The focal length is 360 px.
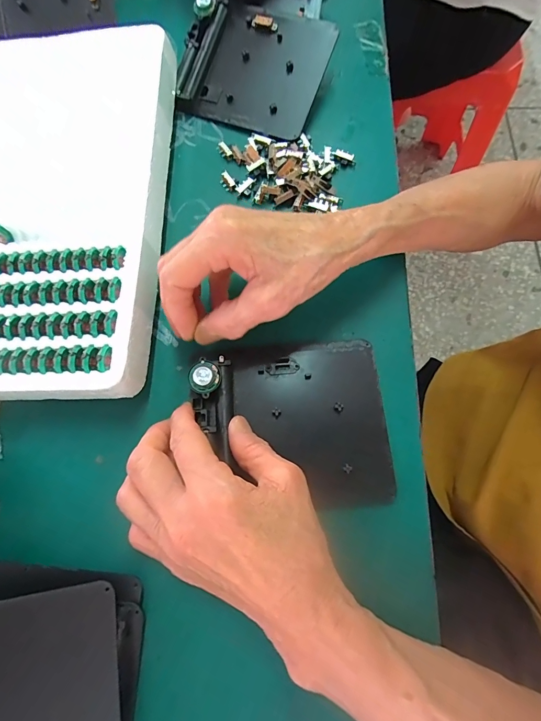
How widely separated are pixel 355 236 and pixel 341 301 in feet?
0.214

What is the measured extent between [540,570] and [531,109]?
1.669 metres

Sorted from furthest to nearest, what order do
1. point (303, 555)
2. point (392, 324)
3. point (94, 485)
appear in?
point (392, 324)
point (94, 485)
point (303, 555)

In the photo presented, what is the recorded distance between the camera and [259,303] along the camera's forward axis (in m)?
0.205

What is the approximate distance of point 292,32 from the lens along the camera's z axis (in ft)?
1.042

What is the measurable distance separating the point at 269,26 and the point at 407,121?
1208 mm

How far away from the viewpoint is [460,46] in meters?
0.650

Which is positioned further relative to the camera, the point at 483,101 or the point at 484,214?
the point at 483,101

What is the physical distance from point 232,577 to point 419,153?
150.0 cm

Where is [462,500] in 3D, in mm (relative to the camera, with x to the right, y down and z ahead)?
(171, 124, 332)

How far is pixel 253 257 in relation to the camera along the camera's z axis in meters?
0.196

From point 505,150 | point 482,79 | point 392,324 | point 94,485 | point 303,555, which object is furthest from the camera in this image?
point 505,150

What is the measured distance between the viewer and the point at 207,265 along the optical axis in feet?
0.653

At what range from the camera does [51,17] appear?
1.151 feet

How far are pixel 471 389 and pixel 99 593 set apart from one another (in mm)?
339

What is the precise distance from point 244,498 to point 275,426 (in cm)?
7.2

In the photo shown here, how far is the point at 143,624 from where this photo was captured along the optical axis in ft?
0.720

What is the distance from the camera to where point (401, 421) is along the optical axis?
0.833 ft

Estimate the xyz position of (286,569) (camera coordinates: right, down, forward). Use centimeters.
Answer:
(0.8, 10.1, 18.4)

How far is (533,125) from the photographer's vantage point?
127.6 centimetres

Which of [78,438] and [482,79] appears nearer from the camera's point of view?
[78,438]

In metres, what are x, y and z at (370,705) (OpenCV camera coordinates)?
(0.047, 0.162, 0.181)

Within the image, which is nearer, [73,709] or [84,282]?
[73,709]
